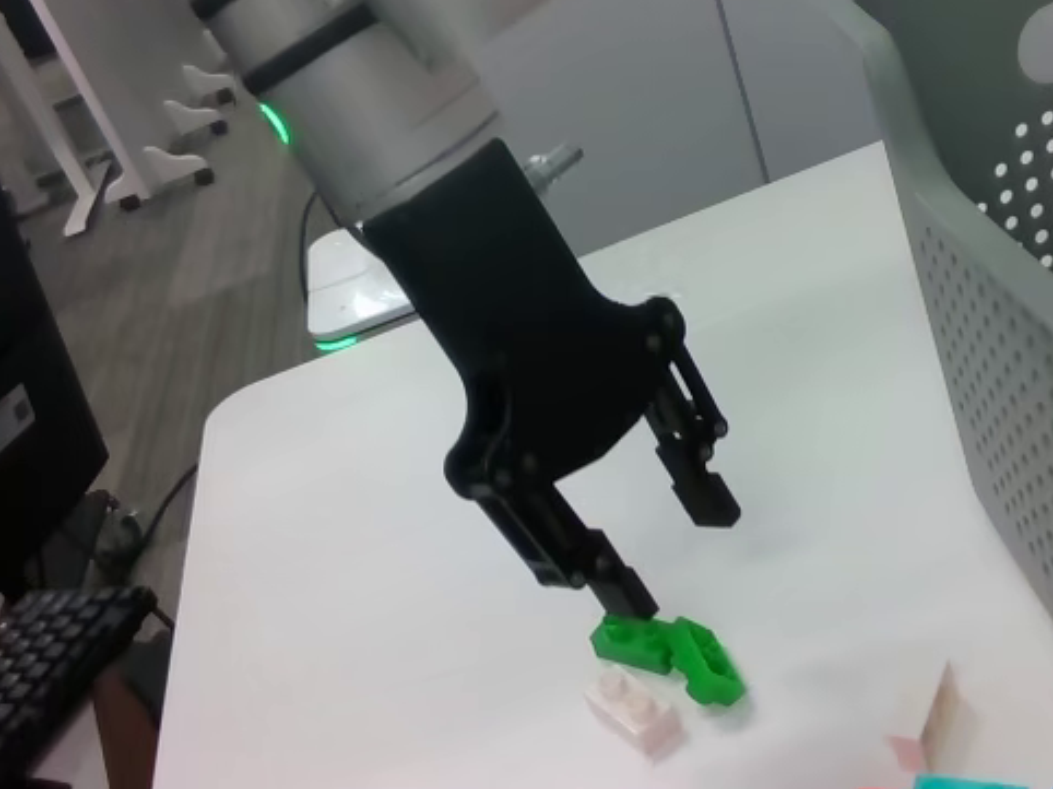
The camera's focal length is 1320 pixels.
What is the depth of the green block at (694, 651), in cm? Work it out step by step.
Physical span ~ 3.3 cm
Edges: (677, 622), (726, 705)
Span in pixels = sqrt((726 - 677)**2 + (705 - 622)**2) = 96 px
Distance = focal length * physical span / span in pixels = 1320 * 3.3 / 96 = 45.4 cm
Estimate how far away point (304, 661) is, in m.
0.520
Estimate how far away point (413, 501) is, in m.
0.590
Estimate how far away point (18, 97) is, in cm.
356.2
